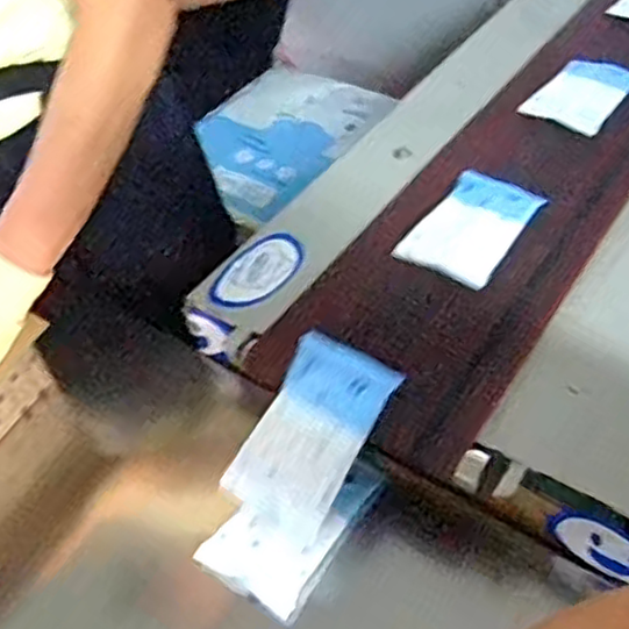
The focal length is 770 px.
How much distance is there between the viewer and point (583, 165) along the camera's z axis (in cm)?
79.2

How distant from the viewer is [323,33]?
153.5 cm

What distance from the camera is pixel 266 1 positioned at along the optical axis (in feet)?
4.922

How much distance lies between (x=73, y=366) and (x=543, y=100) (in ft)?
1.986

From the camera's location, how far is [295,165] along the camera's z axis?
3.901 feet

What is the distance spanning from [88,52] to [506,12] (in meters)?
0.710

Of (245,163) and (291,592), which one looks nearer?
(291,592)

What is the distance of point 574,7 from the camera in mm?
1046

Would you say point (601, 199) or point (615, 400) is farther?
point (601, 199)

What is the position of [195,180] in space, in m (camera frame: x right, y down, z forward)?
(-0.137, -0.156, 0.896)

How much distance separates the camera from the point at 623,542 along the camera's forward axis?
527mm

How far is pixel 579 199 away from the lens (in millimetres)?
808

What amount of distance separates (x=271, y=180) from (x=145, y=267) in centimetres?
34.8

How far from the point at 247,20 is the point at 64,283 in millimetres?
893

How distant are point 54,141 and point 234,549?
341 mm

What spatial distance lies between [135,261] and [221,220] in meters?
0.109

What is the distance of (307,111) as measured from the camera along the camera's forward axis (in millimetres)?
1301

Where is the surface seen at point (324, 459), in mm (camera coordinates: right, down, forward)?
(9, 105, 574)

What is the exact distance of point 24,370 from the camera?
73.7 cm

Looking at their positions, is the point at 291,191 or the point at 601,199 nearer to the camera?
the point at 601,199

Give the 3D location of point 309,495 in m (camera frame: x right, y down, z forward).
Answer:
(-0.002, 0.129, 0.572)

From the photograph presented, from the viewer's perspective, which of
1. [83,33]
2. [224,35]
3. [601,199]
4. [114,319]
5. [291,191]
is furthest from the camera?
[224,35]

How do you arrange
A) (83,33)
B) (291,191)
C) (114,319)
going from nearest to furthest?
(83,33)
(114,319)
(291,191)
